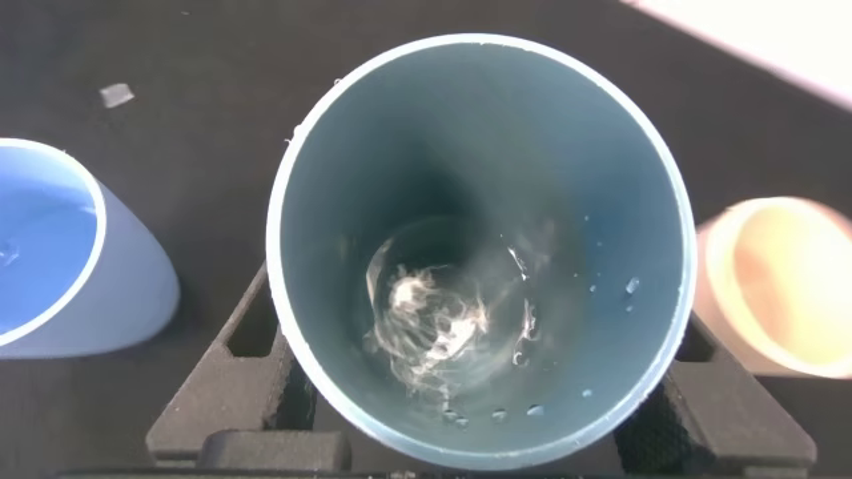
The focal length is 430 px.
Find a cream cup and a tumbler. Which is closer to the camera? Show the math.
Cream cup: at (786, 285), depth ≈ 20.9 cm
Tumbler: at (599, 173), depth ≈ 9.4 cm
Comparison: 9.4 < 20.9
Closer to the camera: tumbler
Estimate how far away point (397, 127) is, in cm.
9.9
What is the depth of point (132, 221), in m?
0.182
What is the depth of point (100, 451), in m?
0.214
